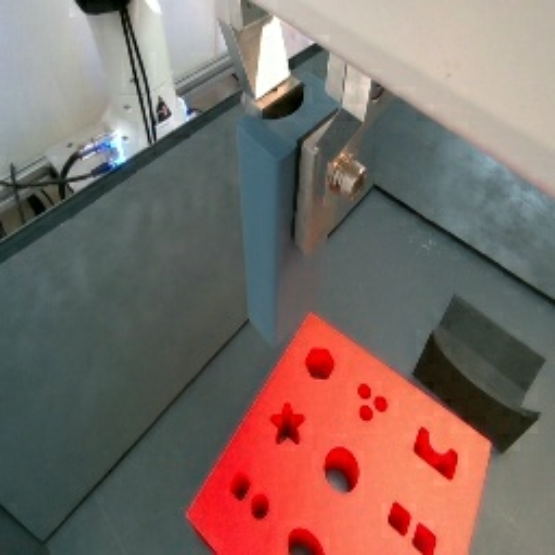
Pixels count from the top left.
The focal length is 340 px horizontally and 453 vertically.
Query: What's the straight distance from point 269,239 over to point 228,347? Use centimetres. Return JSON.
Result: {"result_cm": 35.0}
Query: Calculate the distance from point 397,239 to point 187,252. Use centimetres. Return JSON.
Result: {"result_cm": 35.6}
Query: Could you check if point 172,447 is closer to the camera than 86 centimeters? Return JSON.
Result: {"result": true}
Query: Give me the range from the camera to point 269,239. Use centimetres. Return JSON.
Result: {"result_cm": 14.4}
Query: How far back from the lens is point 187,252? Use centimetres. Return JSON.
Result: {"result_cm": 44.8}
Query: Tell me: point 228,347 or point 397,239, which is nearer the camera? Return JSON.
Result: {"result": "point 228,347"}
